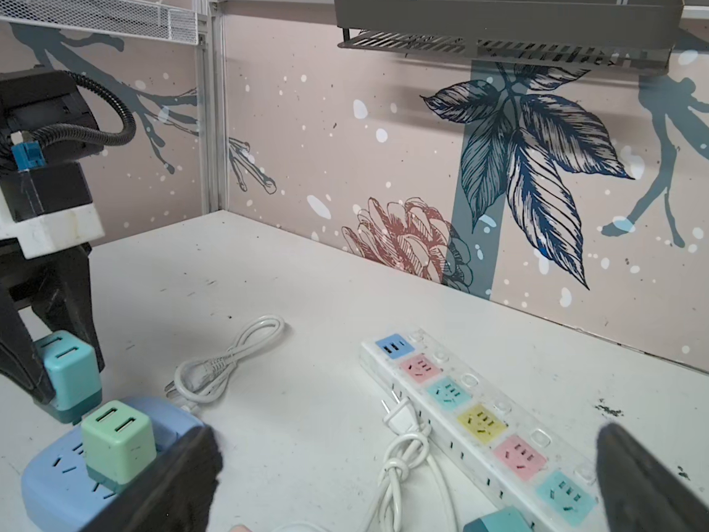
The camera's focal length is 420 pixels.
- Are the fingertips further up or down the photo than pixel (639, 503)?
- Up
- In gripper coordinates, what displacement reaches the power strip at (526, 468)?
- 9.9 centimetres right, 24.2 centimetres down and 14.9 centimetres forward
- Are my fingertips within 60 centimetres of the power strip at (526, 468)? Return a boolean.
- True
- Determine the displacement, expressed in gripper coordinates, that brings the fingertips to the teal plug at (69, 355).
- 22.2 centimetres left, 12.1 centimetres down and 14.6 centimetres forward
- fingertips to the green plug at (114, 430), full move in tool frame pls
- 19.2 centimetres left, 16.1 centimetres down and 12.4 centimetres forward
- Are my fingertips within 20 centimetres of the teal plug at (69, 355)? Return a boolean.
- False
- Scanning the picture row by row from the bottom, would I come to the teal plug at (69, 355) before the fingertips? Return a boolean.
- False
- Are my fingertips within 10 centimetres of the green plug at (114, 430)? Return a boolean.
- False
